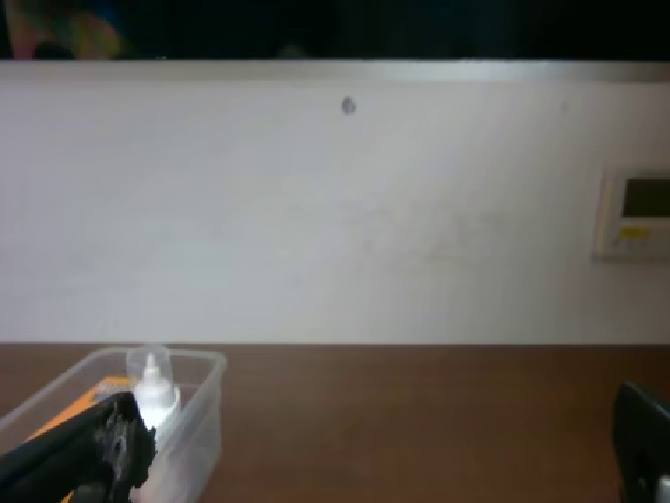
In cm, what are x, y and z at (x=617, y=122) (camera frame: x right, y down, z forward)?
(37.1, -16.9, 57.0)

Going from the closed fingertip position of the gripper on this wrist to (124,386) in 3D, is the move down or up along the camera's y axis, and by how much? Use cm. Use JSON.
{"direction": "down", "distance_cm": 8.4}

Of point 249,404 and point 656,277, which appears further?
point 656,277

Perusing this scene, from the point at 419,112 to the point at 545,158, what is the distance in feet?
0.589

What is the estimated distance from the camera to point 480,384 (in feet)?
1.817

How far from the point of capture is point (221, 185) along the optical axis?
2.037 ft

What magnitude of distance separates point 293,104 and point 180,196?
0.199 m

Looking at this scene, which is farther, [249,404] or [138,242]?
[138,242]

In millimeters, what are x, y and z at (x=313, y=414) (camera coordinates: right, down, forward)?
(-23, 180, 504)

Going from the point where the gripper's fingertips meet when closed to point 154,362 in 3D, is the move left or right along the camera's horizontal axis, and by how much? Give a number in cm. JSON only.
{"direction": "left", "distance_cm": 14.6}

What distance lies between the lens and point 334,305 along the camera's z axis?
659 mm

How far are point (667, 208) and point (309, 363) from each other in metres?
0.535

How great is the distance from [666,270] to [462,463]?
0.439m

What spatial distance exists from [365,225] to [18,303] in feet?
1.708

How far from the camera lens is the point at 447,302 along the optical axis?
64.9cm

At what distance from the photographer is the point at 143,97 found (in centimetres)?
59.5

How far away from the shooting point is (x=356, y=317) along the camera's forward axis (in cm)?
66.2

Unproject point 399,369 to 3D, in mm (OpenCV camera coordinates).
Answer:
(86, 156, 595)

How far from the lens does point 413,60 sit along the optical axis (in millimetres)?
583

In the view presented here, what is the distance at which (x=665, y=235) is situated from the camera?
605 mm

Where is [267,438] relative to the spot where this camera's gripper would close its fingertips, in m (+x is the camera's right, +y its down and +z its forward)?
(-0.074, 0.156, 0.372)

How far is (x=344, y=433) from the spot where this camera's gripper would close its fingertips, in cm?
40.7

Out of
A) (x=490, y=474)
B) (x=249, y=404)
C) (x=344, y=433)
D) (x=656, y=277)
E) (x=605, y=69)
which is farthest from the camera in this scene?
(x=656, y=277)

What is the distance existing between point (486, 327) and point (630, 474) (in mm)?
606

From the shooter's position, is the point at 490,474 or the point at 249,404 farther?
the point at 249,404

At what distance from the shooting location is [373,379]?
22.55 inches

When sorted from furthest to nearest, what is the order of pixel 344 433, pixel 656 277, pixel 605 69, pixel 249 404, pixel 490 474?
1. pixel 656 277
2. pixel 605 69
3. pixel 249 404
4. pixel 344 433
5. pixel 490 474
